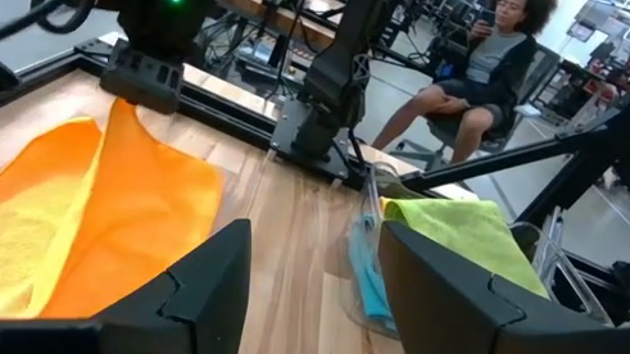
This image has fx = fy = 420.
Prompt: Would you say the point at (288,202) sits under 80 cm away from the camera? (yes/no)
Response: yes

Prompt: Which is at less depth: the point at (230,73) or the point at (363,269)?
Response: point at (363,269)

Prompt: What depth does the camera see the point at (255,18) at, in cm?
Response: 147.2

